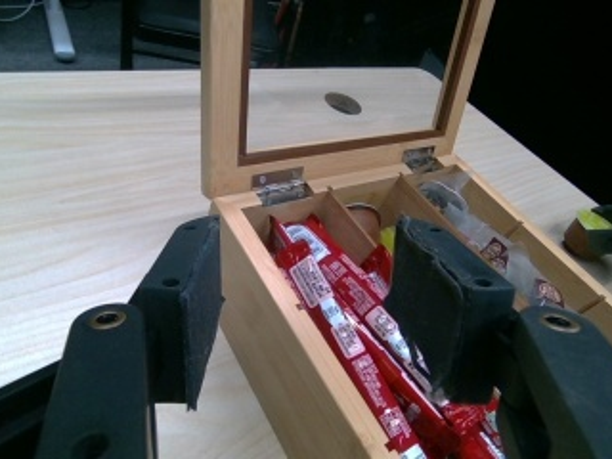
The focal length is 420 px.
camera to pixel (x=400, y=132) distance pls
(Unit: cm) It's about 32.3 cm away.
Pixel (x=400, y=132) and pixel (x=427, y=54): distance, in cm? That's roughly 5.8 cm.
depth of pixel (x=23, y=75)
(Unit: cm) About 36.3 cm from the camera.
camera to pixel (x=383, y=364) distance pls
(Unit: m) Around 0.197 m.
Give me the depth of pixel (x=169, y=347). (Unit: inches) 2.8 in from the camera.
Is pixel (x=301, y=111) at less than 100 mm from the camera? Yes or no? no
